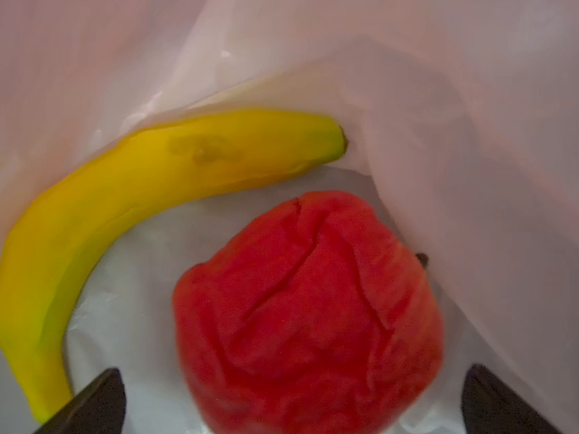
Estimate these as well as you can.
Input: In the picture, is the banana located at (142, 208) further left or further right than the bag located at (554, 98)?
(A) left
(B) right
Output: (A) left
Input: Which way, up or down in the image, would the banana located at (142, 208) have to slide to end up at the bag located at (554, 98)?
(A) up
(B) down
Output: (A) up
